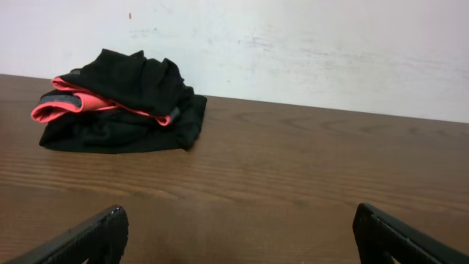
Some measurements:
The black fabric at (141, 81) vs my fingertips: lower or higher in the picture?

higher

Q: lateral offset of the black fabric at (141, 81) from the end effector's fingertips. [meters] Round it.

left: 0.15 m

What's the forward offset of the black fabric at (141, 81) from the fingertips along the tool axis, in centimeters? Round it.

about 30 cm

